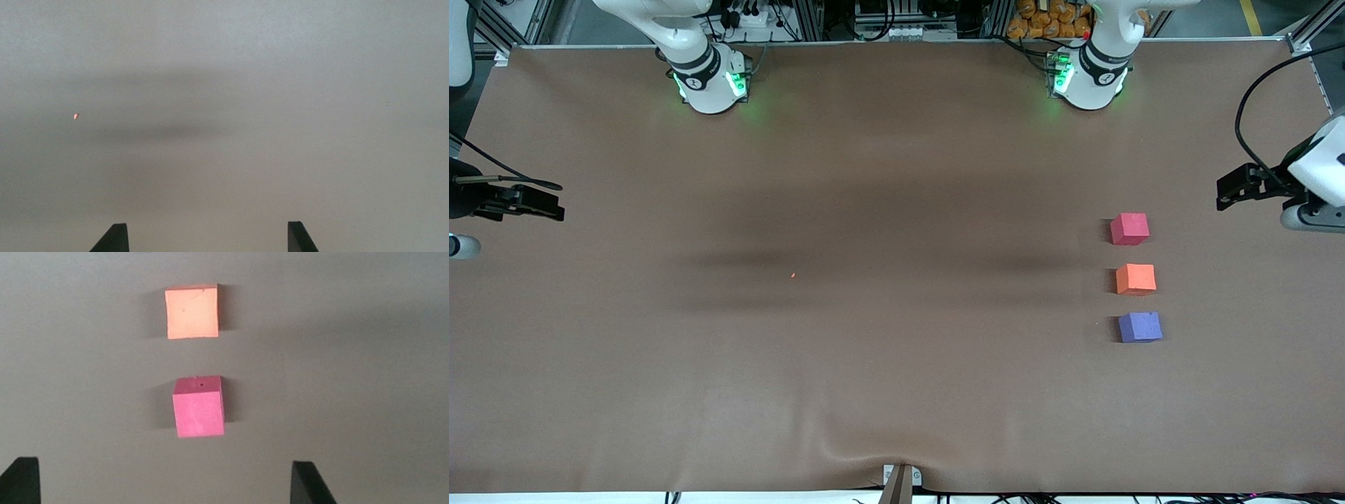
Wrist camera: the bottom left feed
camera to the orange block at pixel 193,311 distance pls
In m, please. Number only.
0.513
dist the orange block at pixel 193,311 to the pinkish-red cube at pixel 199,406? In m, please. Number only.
0.121
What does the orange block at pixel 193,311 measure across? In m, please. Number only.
0.062
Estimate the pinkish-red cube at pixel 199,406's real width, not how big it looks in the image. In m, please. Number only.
0.065
